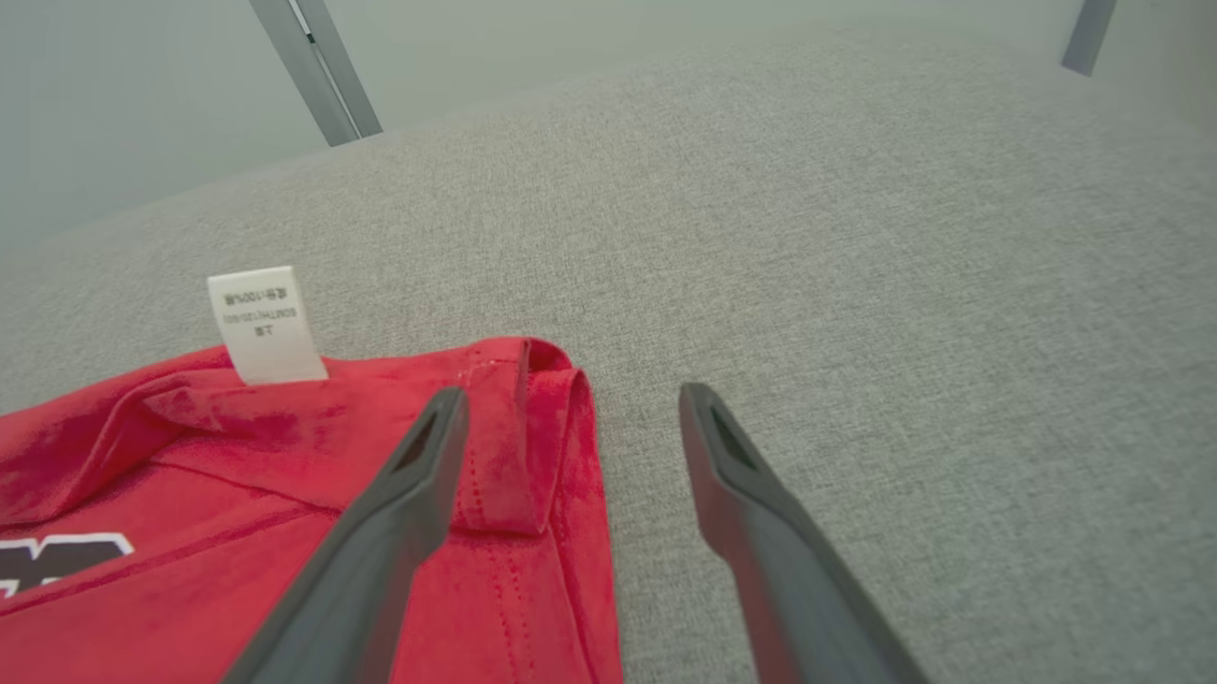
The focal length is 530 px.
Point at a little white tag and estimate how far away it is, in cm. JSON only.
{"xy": [266, 324], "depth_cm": 13.9}
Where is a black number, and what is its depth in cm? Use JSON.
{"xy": [29, 565], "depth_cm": 16.4}
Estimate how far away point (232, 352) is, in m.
0.144
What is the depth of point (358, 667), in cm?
5.9
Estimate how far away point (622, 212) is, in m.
0.226
